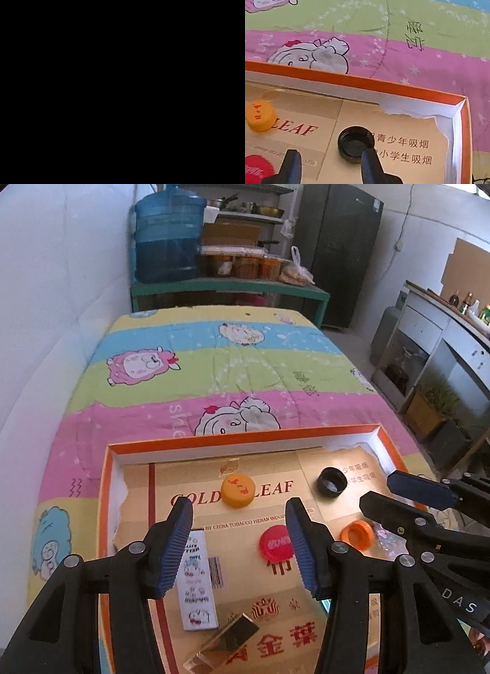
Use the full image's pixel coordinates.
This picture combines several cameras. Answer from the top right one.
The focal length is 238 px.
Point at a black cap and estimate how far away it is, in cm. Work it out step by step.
Position in the image: (356, 140)
Edge pixels: (341, 157), (366, 129)
Apparent size = sqrt((366 - 341)^2 + (157 - 129)^2) = 38 px
Actual size ≈ 3.1 cm
Distance from the camera = focal length * actual size / apparent size = 238 * 3.1 / 38 = 19.4 cm
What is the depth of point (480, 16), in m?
0.314
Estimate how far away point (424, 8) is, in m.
0.327
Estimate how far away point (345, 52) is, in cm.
26.9
